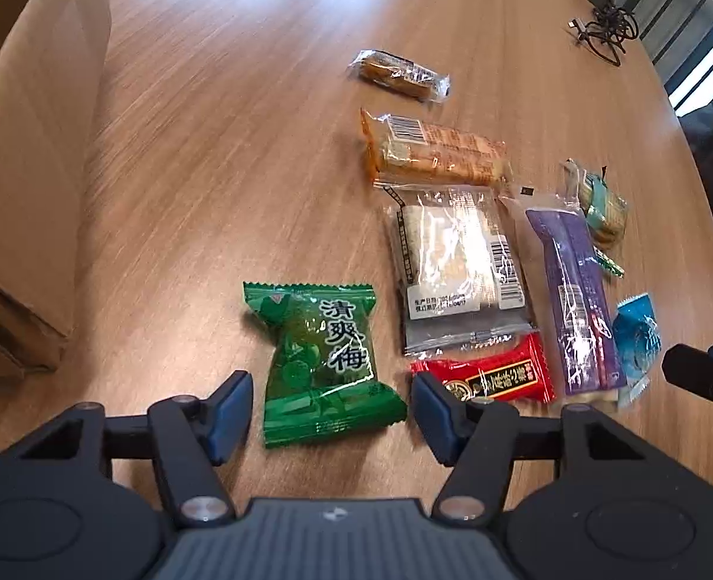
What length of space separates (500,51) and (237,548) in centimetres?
44.3

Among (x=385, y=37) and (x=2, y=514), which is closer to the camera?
(x=2, y=514)

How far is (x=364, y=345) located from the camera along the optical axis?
161mm

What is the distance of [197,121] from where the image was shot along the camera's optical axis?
22.0 centimetres

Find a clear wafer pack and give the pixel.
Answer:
[457, 258]

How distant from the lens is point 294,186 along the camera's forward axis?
0.720 ft

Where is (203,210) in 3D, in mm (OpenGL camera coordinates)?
(-72, 37, -198)

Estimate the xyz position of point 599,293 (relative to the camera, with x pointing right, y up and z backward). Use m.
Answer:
(0.133, -0.003, -0.215)

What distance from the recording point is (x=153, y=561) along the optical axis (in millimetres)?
46

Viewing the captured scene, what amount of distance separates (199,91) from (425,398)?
214mm

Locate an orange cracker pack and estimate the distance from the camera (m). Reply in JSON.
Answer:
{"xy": [433, 152], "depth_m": 0.228}

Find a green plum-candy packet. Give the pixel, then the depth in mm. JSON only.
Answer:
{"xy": [324, 359], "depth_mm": 157}

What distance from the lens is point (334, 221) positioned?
218mm

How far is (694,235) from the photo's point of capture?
355mm

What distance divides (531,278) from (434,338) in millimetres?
66

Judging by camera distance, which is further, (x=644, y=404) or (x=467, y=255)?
(x=644, y=404)

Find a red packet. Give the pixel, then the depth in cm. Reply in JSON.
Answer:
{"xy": [486, 380], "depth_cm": 18.6}

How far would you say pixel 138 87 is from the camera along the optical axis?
220 mm

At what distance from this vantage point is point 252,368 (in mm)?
173

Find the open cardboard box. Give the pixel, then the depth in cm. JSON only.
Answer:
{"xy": [14, 205], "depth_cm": 9.3}

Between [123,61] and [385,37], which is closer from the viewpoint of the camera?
[123,61]

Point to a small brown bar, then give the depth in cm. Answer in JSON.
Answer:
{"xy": [401, 72], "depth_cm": 26.8}

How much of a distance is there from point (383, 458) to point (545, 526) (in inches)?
4.90
